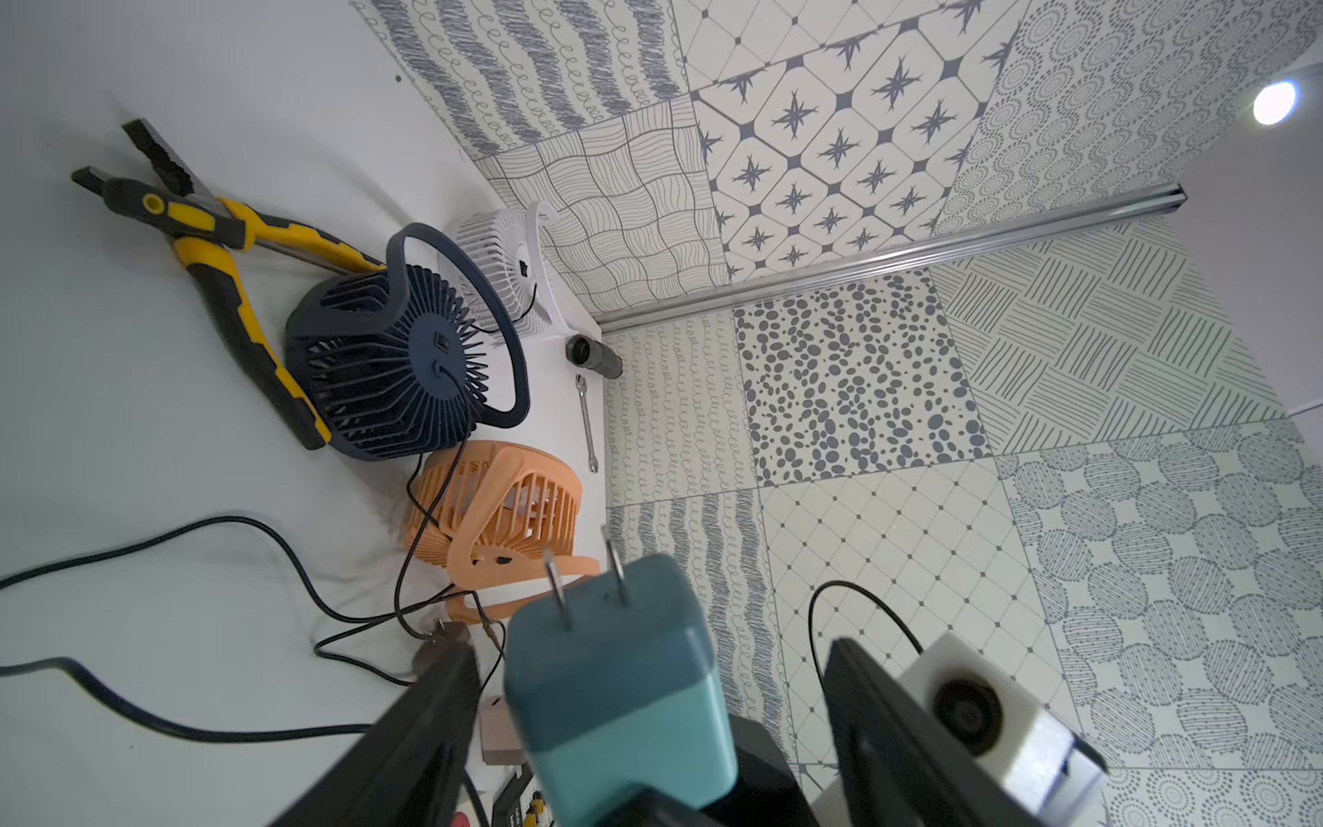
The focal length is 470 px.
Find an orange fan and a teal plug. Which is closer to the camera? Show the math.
Orange fan: pixel (507, 509), depth ≈ 33.7 cm
Teal plug: pixel (613, 684), depth ≈ 8.7 cm
Comparison: 8.7 < 33.7
Closer: teal plug
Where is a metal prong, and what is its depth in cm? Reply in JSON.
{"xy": [558, 590], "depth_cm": 10.0}
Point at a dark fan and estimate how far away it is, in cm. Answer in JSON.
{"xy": [383, 357], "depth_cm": 29.3}
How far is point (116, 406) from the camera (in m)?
0.215
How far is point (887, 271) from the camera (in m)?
0.817
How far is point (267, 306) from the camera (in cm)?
28.7
